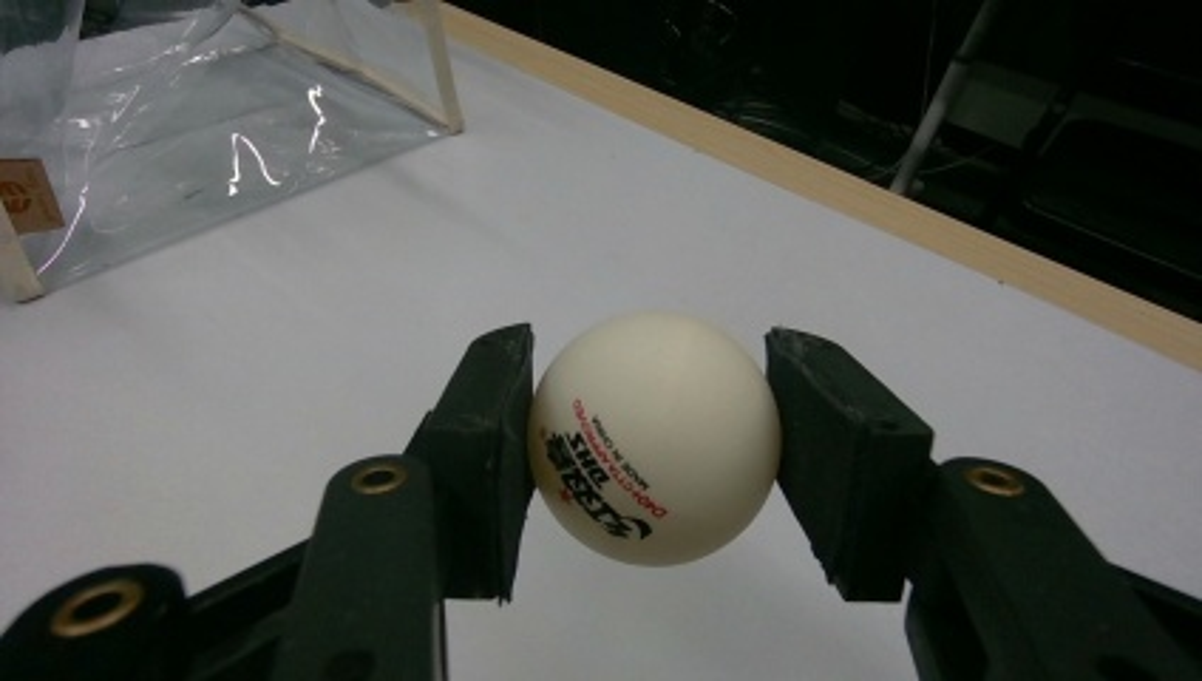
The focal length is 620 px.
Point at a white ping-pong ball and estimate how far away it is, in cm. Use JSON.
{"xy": [653, 435], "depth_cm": 8.0}
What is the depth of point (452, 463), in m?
0.072
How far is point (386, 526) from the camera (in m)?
0.060
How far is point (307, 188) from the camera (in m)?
0.347
